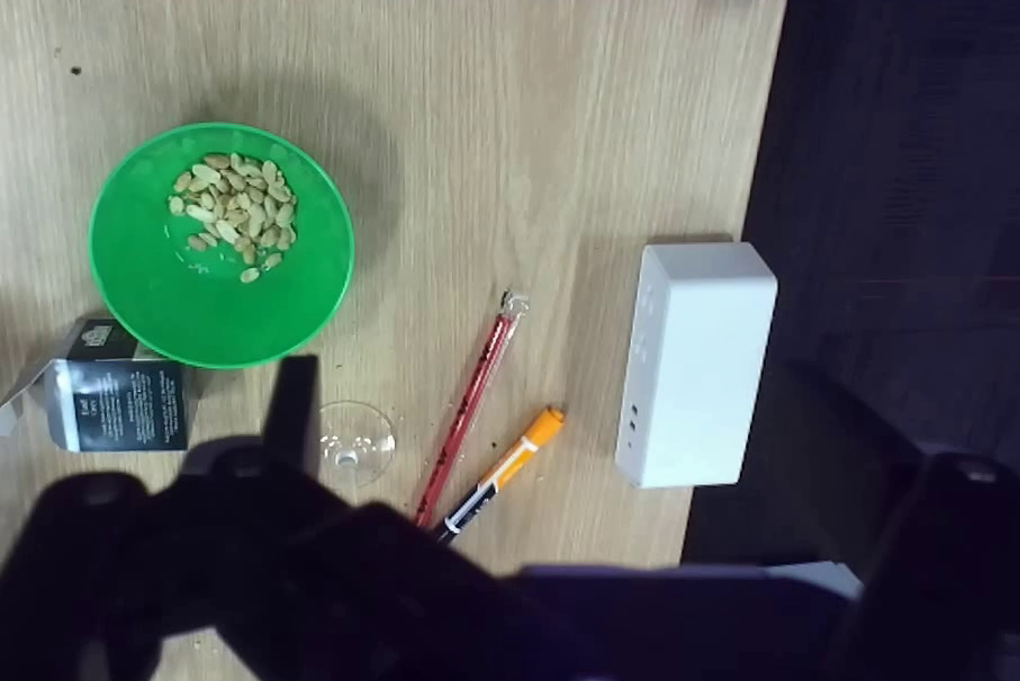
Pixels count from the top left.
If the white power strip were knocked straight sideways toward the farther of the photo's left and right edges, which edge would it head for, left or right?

left

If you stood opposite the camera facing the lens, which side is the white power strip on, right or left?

left

